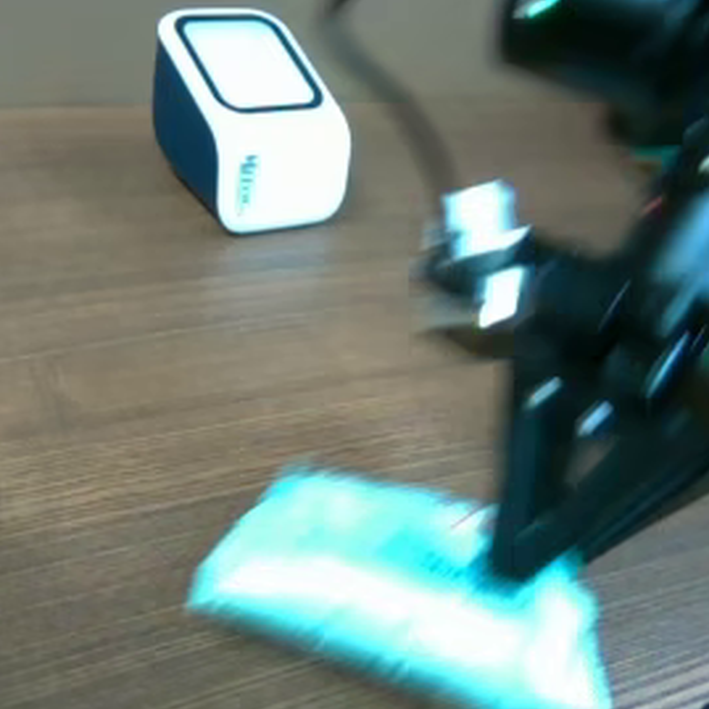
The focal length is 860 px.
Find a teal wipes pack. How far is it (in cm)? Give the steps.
Location: (341, 570)
Edge pixels: (238, 522), (597, 651)
Span in pixels = sqrt((597 - 238)^2 + (651 - 522)^2) = 381 px
Actual span: about 12.5 cm
Distance = focal length * actual span / span in pixels = 860 * 12.5 / 381 = 28.2 cm
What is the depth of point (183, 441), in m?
0.36
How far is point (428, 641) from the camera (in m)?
0.27
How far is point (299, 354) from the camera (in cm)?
42.2
